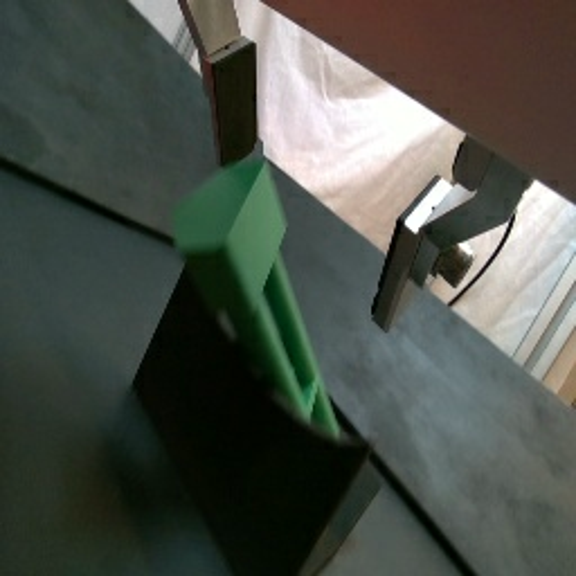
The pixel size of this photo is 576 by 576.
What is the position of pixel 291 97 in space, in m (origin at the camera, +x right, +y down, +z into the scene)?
(0.022, -0.307, 0.747)

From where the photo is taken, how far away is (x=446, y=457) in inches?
13.54

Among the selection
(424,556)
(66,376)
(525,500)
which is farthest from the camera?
(525,500)

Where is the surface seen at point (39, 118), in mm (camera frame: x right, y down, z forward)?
(-220, -118, 317)

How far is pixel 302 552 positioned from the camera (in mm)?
139

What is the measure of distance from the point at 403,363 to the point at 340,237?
177 mm

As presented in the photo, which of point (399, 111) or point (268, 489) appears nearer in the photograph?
point (268, 489)

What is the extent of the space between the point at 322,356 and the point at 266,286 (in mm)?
258

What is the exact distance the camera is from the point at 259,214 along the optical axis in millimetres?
131

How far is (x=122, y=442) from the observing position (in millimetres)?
166

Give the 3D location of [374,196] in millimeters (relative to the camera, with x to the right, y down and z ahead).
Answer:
(160, -120, 604)

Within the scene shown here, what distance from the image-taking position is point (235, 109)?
5.34 inches

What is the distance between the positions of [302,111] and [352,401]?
1.675 feet

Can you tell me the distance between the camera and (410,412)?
14.51 inches

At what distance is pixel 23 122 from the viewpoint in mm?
306

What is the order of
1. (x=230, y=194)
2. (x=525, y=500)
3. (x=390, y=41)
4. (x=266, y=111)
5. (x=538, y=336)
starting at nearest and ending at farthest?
(x=390, y=41) < (x=230, y=194) < (x=525, y=500) < (x=538, y=336) < (x=266, y=111)

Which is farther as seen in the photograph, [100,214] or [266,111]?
[266,111]

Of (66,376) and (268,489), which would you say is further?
(66,376)

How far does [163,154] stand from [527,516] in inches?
19.03

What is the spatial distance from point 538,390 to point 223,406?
1.275 feet

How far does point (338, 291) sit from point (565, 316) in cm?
28.7

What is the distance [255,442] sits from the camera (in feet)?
0.513

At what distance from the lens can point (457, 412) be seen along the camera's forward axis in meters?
0.371
